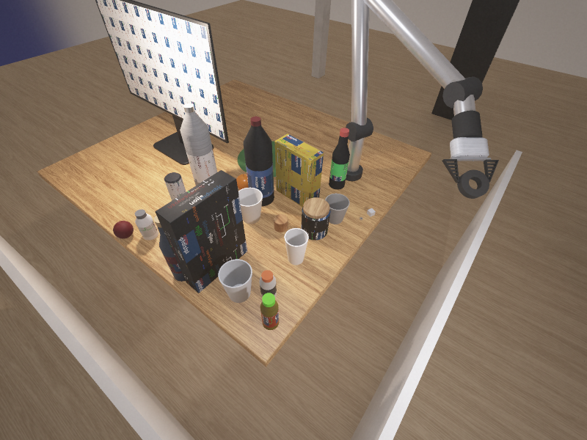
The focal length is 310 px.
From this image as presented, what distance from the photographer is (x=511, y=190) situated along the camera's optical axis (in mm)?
2251

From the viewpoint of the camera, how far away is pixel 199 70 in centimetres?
97.1

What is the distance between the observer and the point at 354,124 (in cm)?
104.6

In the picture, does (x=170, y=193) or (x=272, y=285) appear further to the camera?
(x=170, y=193)

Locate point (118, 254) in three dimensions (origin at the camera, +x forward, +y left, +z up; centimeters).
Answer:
(181.9, 101.4, -20.2)

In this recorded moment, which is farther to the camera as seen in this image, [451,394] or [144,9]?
[451,394]

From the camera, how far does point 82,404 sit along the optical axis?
1299 mm

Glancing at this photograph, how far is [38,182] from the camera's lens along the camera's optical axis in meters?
2.238

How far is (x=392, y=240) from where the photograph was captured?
191.7 cm

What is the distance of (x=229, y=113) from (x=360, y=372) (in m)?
1.362

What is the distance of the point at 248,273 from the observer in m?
0.836

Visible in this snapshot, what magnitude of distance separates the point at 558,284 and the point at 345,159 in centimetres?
153.8

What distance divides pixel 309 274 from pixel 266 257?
140mm

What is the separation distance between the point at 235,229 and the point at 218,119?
42.5cm

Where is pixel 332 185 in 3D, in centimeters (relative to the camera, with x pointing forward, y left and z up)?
(116.6, -14.3, 12.7)

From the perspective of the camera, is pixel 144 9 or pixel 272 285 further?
pixel 144 9

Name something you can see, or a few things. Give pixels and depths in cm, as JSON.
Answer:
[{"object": "box", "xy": [298, 169], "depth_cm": 100.3}, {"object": "jar", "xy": [315, 218], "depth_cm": 92.5}, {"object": "bottle", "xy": [259, 160], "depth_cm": 96.1}]

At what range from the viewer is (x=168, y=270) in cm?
91.6
